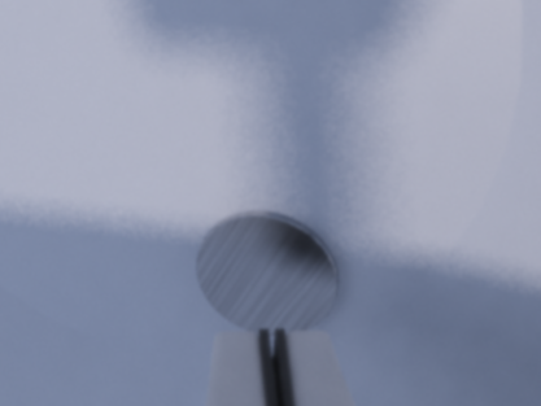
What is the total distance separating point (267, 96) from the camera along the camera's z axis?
0.094 meters

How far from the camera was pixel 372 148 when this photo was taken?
9.5cm

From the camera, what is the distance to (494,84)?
0.087 meters

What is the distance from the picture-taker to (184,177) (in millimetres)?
104

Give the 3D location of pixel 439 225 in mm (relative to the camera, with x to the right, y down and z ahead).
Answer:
(27, 3, 99)

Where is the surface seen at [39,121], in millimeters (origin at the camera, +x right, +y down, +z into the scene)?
(-42, -15, 104)

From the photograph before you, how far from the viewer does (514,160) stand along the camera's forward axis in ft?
0.299

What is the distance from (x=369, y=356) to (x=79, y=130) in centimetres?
6.6

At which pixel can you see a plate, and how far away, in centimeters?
(191, 94), 9.6 centimeters

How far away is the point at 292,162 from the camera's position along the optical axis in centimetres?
9.9

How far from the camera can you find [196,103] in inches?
3.81

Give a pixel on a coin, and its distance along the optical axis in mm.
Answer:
(267,273), 107 mm

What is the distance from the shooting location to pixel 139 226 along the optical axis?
11.1 centimetres
